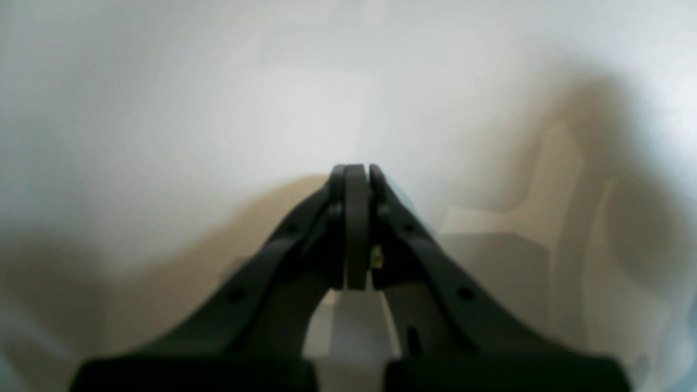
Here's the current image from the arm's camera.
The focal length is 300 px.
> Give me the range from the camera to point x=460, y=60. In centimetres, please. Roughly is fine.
Approx. 12 cm.
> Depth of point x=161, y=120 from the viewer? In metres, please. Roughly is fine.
Approx. 0.15 m.
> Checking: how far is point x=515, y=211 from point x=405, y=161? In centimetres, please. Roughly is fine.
Approx. 5 cm.
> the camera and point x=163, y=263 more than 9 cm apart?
Yes.
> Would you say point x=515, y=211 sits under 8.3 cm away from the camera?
No.
